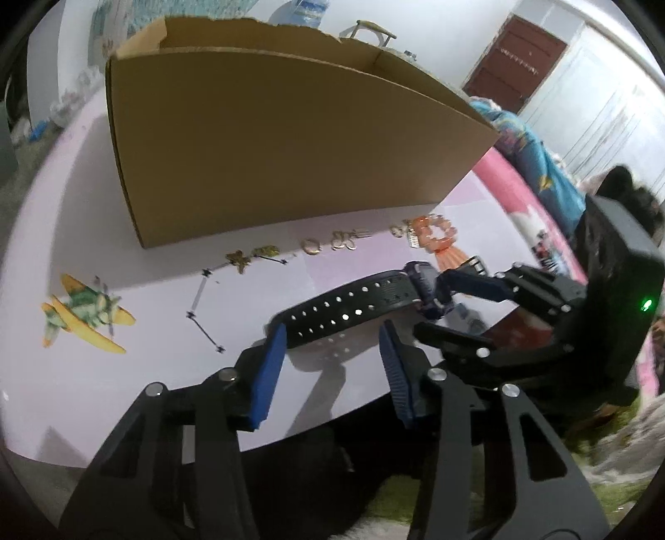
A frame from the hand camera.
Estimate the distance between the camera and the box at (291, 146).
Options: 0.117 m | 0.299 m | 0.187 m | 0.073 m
0.117 m
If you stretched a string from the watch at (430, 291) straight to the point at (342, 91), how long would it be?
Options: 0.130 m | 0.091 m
0.130 m
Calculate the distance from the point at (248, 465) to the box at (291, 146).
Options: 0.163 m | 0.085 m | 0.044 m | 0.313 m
0.163 m
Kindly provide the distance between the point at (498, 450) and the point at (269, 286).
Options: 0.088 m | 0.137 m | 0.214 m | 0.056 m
0.137 m
